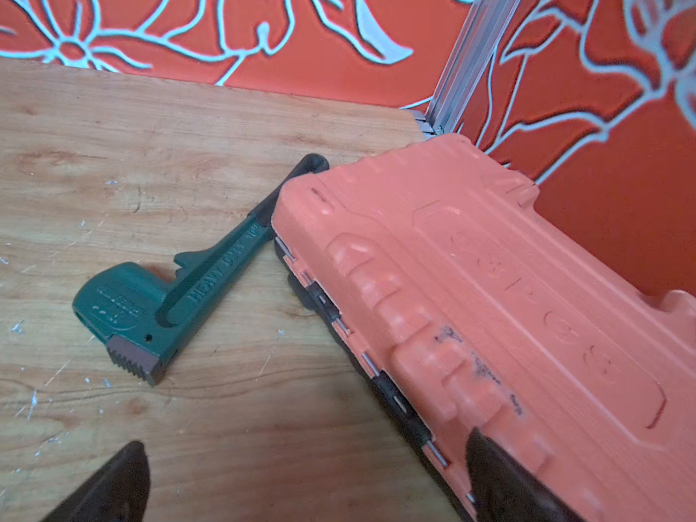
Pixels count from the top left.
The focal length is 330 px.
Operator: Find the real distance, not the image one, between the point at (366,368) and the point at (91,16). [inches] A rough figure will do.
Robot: 16 inches
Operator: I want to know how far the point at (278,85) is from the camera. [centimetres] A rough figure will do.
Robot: 37 centimetres
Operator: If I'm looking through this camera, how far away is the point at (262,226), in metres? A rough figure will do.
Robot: 0.22 metres
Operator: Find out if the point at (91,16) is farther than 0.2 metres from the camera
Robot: Yes
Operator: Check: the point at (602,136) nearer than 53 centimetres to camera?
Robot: Yes
